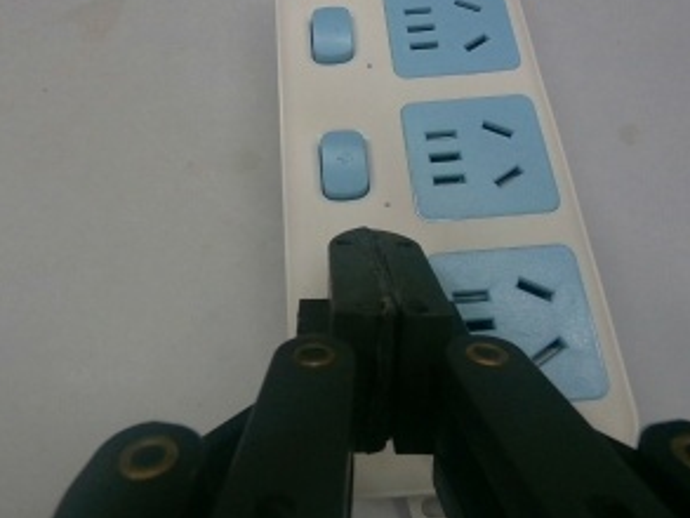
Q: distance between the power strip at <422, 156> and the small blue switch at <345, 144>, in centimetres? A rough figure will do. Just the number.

2

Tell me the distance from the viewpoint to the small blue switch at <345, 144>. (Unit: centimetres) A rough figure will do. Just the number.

13

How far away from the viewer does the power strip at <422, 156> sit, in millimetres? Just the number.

126

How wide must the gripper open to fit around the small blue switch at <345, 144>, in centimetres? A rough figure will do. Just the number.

1

